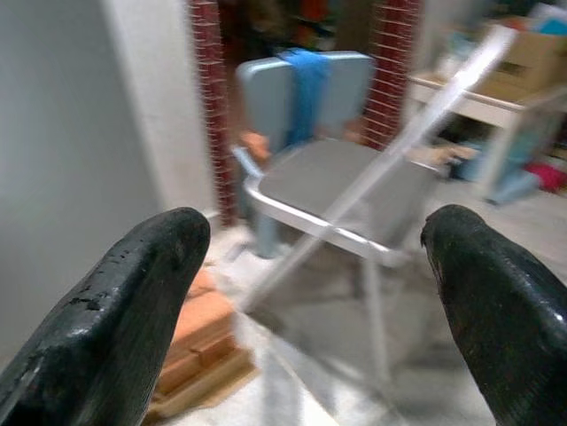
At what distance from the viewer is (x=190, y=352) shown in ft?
2.638

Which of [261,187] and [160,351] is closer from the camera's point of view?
[160,351]

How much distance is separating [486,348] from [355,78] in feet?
3.222

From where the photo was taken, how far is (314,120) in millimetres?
966

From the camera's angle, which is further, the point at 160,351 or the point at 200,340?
the point at 200,340

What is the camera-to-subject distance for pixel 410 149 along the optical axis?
1.898ft

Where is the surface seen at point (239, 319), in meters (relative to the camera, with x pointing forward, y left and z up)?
(1.011, 0.118, -0.310)

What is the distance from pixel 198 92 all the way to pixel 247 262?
0.555 m

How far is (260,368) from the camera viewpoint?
0.897 meters

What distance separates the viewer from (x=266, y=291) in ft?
3.080

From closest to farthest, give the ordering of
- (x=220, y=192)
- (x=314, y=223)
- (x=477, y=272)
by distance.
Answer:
(x=477, y=272)
(x=314, y=223)
(x=220, y=192)

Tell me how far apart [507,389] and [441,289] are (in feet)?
0.091

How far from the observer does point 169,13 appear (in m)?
0.908

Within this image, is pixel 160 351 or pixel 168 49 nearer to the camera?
pixel 160 351

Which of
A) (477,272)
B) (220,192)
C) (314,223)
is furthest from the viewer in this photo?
(220,192)

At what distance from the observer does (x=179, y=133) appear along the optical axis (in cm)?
106.9

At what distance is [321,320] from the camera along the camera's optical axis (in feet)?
3.273

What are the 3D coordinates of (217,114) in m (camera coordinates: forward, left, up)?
(1.074, 0.193, 0.289)

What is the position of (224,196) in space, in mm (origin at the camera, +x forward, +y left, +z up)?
(1244, 198, 49)

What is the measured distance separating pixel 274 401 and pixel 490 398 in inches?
34.25

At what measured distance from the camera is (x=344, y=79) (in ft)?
3.095

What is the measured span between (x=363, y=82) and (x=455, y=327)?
39.12 inches
